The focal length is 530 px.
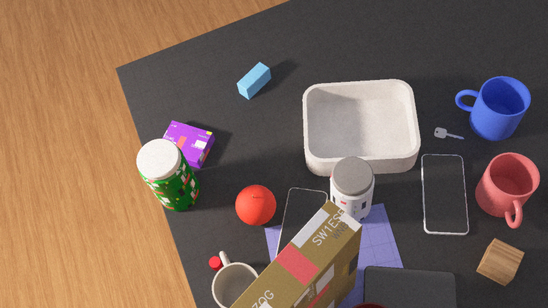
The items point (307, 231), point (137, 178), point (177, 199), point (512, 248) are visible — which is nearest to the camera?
point (307, 231)

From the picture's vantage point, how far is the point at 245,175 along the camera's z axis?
1024 mm

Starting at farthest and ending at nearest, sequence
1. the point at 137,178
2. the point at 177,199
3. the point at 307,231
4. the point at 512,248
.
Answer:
the point at 137,178 → the point at 177,199 → the point at 512,248 → the point at 307,231

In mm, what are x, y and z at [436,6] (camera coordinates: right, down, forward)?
(362, -328, 1174)

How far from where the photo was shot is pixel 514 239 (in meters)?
0.913

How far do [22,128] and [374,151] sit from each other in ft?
5.381

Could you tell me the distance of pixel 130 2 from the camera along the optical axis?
2.395m

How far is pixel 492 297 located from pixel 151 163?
0.606 meters

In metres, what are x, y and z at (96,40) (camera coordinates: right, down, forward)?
(-0.772, -0.498, 2.308)

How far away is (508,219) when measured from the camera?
90.3 centimetres

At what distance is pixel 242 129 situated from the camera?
107.5 centimetres

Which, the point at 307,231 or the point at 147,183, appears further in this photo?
the point at 147,183

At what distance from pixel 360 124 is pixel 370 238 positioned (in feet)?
0.770

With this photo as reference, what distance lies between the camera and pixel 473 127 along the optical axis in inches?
39.90

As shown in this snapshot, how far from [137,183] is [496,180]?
1345 mm

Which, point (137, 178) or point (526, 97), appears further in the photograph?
point (137, 178)

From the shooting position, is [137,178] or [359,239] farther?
[137,178]

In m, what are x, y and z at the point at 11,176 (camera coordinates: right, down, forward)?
(-1.004, 0.088, 2.022)

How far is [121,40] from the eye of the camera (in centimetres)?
229.3

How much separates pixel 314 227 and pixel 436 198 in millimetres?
392

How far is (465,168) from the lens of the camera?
3.231 ft

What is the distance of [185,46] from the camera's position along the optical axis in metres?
1.194

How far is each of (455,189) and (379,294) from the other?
0.241 metres
